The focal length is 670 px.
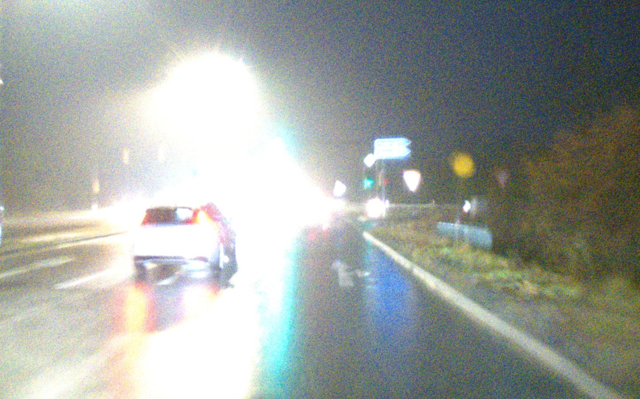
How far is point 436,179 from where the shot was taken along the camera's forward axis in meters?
48.6

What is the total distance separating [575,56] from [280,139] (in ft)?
71.4

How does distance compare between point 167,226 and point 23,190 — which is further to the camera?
point 23,190

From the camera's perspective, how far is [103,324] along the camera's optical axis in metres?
8.11

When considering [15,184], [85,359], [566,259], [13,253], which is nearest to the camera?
[85,359]

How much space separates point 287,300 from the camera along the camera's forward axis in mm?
10262

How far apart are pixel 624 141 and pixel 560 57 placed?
26.2m

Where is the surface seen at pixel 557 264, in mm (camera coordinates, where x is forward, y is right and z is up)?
(14176, 5058, -1320)

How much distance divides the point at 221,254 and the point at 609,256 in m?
8.50

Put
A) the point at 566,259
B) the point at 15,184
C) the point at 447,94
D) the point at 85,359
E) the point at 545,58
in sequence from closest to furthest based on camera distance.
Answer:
the point at 85,359
the point at 566,259
the point at 545,58
the point at 447,94
the point at 15,184

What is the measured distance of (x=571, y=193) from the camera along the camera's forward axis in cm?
1439

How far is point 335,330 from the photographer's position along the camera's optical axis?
7.90 m

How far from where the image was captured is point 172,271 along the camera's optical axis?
12.6 m

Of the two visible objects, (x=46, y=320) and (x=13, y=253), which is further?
(x=13, y=253)

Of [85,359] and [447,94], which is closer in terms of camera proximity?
[85,359]

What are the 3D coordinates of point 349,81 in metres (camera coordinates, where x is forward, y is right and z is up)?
(48.16, 2.14, 8.09)

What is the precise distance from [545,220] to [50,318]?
10.8 meters

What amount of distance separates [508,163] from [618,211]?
3097 centimetres

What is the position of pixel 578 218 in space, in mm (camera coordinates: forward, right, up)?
(15207, 5915, -424)

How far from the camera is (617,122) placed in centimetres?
1308

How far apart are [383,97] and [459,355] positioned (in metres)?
42.6

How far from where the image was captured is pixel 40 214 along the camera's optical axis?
68.7m

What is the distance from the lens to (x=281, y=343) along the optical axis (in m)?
7.32
